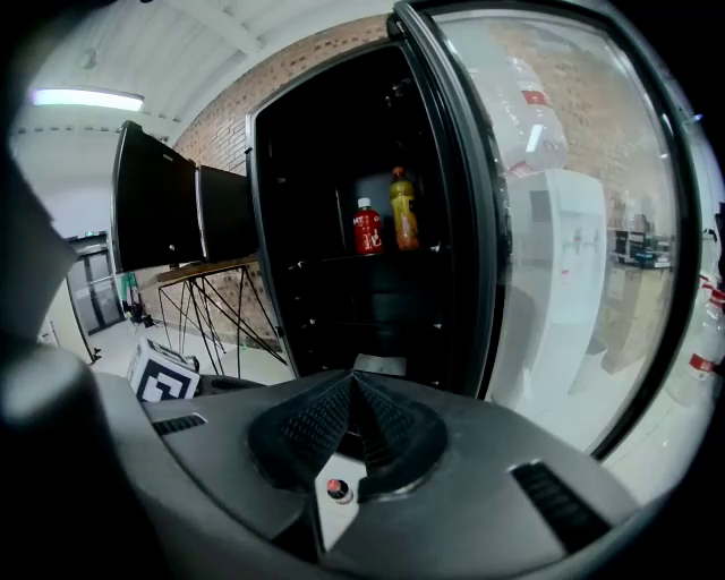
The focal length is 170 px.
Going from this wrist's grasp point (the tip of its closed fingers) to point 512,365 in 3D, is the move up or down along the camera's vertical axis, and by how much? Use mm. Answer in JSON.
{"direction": "down", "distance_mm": 207}

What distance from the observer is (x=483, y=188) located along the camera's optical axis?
0.116 m

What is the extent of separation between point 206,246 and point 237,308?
0.882m

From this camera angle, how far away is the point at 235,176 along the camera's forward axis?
0.763 m

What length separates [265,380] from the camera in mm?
1001

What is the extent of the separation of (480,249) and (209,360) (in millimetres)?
1969

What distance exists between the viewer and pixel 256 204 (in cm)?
29.3

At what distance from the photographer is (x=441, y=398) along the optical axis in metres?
0.068

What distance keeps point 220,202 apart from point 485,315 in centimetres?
112.1

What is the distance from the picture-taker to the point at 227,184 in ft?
2.370

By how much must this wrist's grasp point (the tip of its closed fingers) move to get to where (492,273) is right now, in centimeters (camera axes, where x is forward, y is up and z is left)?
(2.3, 6.2, -12.3)

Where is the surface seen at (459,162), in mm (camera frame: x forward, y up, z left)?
(131, 117, -94)

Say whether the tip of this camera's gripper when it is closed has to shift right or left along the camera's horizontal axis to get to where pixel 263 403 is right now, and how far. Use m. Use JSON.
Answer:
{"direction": "left", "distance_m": 0.035}

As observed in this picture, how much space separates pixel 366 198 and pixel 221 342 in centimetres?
210.5

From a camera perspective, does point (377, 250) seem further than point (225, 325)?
No

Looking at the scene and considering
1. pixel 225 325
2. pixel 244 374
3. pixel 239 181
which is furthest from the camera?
pixel 225 325

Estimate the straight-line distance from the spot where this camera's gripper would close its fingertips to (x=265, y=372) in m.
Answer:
1.328

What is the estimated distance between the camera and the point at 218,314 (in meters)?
1.473

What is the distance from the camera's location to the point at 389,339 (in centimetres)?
61.5

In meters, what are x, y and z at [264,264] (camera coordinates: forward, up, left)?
(0.325, 0.040, 0.200)

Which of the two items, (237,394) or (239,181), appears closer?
(237,394)

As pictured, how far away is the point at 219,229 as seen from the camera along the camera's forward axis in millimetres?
700

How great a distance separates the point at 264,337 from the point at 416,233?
1.435m

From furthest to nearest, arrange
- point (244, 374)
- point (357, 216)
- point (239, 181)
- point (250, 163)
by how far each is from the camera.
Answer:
point (244, 374) → point (239, 181) → point (357, 216) → point (250, 163)

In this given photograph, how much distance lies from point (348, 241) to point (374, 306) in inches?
9.77

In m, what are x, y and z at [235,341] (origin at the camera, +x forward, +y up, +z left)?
(1.463, -0.588, 1.285)

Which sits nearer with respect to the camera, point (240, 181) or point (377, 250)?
point (377, 250)
